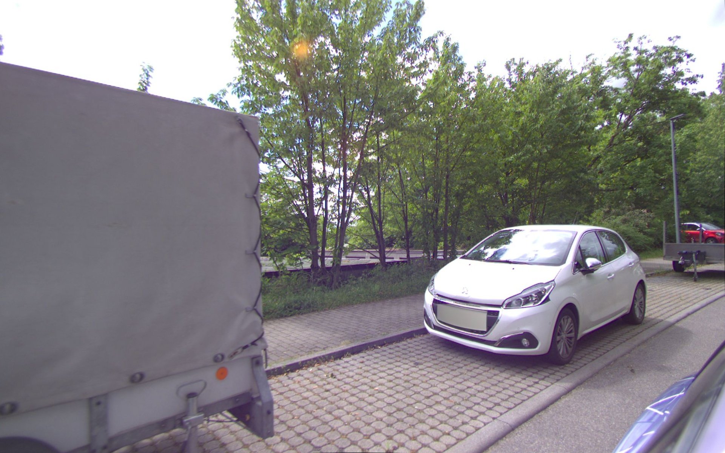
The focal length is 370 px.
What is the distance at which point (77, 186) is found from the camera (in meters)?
1.53

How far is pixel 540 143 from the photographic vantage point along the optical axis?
1288 cm

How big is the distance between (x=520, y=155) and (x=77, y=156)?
12737 millimetres

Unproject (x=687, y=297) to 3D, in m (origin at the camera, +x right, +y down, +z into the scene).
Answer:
(6.46, 1.42, 7.33)

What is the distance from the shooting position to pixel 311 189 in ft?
33.2

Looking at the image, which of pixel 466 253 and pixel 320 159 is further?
pixel 320 159

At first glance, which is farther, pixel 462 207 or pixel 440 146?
pixel 462 207

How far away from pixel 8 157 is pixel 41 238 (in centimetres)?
30

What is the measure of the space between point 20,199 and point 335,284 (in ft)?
31.0

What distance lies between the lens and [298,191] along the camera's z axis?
9751mm

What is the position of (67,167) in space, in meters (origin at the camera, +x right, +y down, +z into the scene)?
(-1.17, -0.21, 1.51)

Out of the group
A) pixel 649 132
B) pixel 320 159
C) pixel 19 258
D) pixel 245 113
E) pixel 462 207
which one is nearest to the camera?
pixel 19 258

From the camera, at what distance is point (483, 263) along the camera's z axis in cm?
465

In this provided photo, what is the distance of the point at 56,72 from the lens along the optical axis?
4.97 ft

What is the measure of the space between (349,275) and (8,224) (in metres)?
9.99

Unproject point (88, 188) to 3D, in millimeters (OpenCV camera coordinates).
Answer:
(-1107, -135, 1542)

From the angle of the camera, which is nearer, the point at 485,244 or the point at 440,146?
the point at 485,244

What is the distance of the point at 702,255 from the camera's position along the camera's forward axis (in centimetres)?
994

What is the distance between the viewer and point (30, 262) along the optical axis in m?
1.42

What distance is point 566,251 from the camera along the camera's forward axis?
4418mm

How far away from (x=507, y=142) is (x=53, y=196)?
13250 mm

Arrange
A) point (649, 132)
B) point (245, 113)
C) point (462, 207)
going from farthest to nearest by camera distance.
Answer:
point (649, 132)
point (462, 207)
point (245, 113)

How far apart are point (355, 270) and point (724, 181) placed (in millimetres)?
16926
